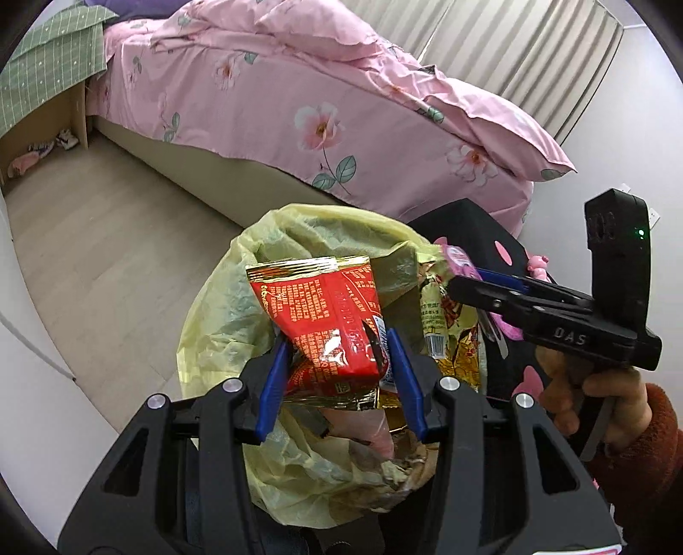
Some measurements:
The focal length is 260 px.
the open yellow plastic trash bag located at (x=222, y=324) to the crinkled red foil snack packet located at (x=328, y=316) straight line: 0.061 metres
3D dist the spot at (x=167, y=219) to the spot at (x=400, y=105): 0.783 metres
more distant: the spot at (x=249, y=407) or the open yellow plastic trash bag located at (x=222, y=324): the open yellow plastic trash bag located at (x=222, y=324)
